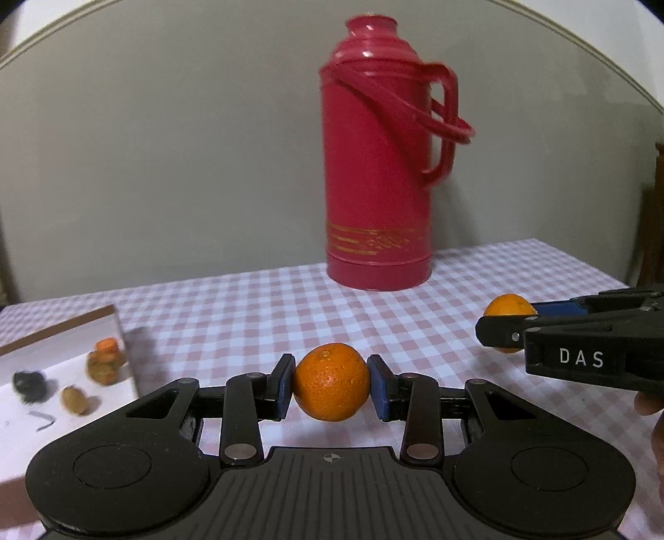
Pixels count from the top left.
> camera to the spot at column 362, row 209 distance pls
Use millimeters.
Estimated at 359 millimeters.
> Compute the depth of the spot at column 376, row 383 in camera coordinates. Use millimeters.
120 millimeters or so.
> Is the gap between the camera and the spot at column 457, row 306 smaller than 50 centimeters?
Yes
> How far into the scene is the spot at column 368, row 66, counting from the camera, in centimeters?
That's 28 centimeters.
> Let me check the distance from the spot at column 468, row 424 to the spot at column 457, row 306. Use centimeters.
That's roughly 28 centimeters.
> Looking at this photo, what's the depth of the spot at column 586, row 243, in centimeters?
About 64 centimeters from the camera.
